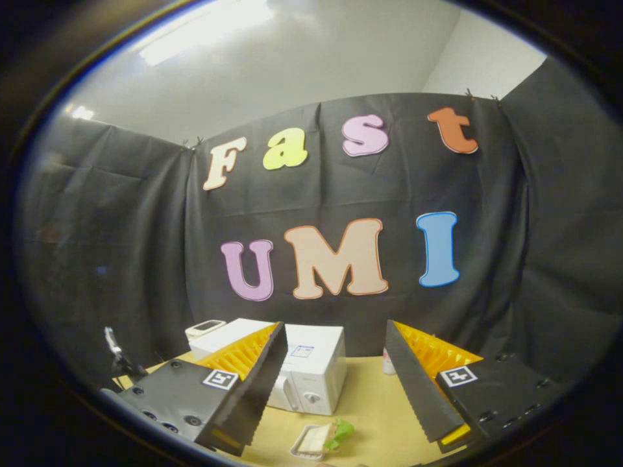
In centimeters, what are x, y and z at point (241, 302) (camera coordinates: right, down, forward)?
(-33.5, 36.1, 89.2)

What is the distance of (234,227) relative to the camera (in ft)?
3.015

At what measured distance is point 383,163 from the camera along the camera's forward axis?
2.357ft

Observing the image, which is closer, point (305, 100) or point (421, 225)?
point (421, 225)

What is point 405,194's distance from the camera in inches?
26.96

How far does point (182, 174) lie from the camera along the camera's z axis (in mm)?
1026

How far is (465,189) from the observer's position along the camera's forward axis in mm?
612

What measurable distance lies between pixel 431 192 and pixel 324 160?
44.2 centimetres

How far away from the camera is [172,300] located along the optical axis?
2.835 feet

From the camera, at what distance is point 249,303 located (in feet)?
2.878

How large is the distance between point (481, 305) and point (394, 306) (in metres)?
0.382

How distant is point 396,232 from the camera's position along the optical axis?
0.689 metres

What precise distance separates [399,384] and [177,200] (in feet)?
4.579

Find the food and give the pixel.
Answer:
(324, 439)

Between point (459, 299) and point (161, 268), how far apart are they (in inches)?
53.40

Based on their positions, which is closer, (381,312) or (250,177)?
(381,312)

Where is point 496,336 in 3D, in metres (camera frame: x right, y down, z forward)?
(0.802, 0.524, 0.531)
